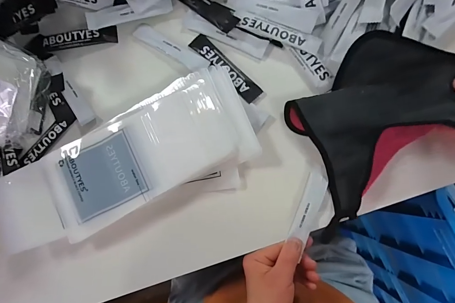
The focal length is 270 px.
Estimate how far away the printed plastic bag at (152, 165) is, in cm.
34.7
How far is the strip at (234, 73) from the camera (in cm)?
35.2
